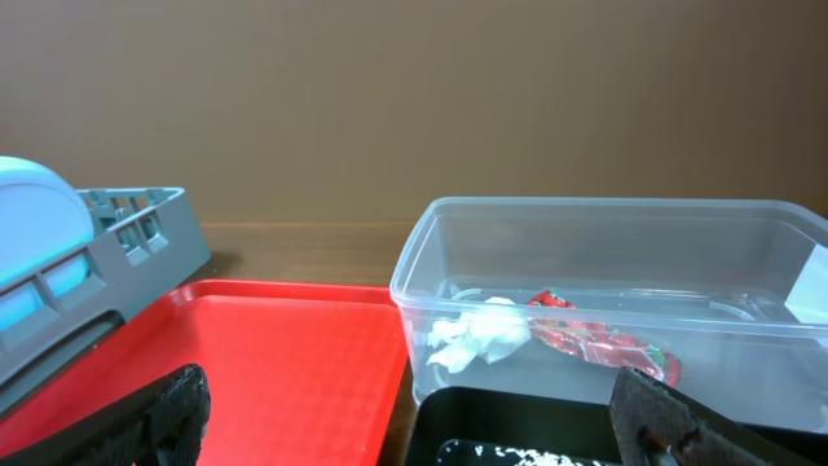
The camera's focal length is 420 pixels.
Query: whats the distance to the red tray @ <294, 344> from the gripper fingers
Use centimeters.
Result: Measured from the fingertips, the red tray @ <294, 344> is 32.7 centimeters away.
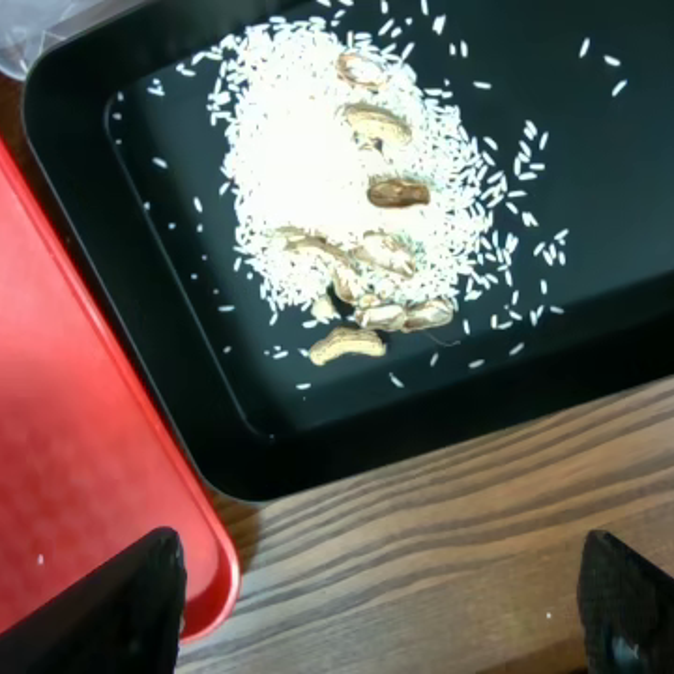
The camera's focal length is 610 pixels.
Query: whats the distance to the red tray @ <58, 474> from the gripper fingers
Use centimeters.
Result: Measured from the fingertips, the red tray @ <58, 474> is 26.0 centimeters away.
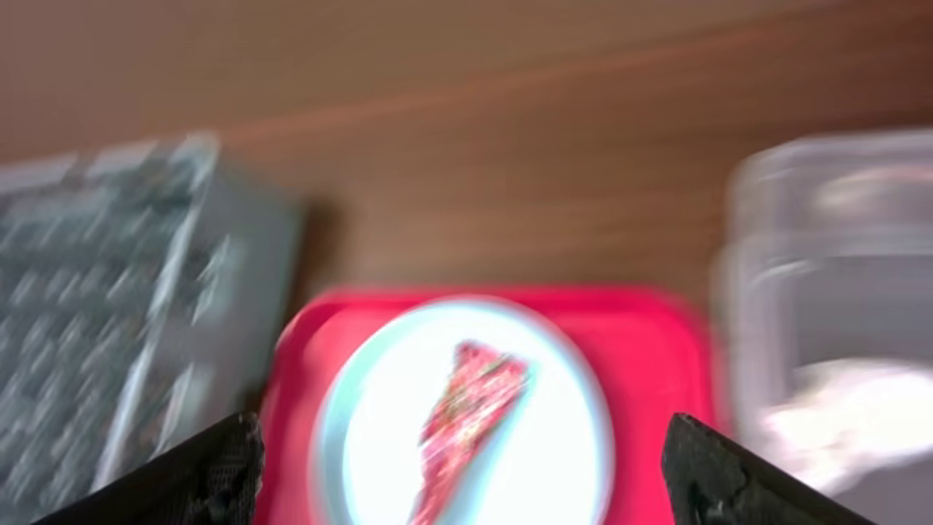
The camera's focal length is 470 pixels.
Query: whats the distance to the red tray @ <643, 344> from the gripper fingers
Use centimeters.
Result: Measured from the fingertips, the red tray @ <643, 344> is 22.6 centimeters away.
